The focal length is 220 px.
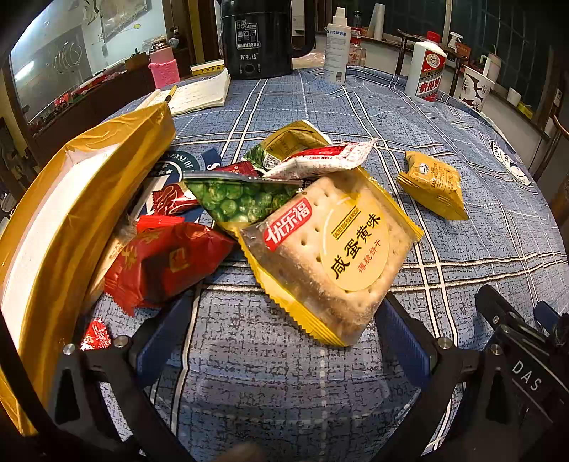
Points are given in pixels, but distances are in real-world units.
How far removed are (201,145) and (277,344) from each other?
0.650 ft

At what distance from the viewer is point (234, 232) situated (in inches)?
3.93

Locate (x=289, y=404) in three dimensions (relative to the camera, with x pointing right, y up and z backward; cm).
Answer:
(0.4, -8.0, -8.1)

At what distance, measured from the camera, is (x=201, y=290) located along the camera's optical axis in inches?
4.57

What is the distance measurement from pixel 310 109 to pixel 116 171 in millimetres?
244

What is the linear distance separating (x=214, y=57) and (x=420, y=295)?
6.343ft

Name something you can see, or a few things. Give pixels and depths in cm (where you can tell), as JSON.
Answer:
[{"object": "black kettle", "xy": [260, 39]}, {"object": "open notebook", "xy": [199, 94], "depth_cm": 29.9}, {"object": "green pea bag", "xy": [242, 203], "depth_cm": 10.1}, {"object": "yellow cracker pack", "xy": [331, 256], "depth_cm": 9.5}, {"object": "gold-rimmed white box", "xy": [53, 227]}, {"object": "blue plaid tablecloth", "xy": [445, 227], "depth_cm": 14.2}]

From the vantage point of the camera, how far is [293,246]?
9.2 cm

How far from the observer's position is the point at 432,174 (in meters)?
0.14

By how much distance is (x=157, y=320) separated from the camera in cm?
7.8

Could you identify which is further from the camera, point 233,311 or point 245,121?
point 245,121

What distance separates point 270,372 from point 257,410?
0.84 inches

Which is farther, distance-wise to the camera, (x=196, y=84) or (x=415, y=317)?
(x=196, y=84)

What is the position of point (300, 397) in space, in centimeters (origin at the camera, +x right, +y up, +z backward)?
(0.9, -7.8, -8.3)

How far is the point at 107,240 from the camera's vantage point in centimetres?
11.8

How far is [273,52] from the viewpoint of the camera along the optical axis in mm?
326

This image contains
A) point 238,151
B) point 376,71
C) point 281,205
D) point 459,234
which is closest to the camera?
point 281,205

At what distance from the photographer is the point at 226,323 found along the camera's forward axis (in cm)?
10.5
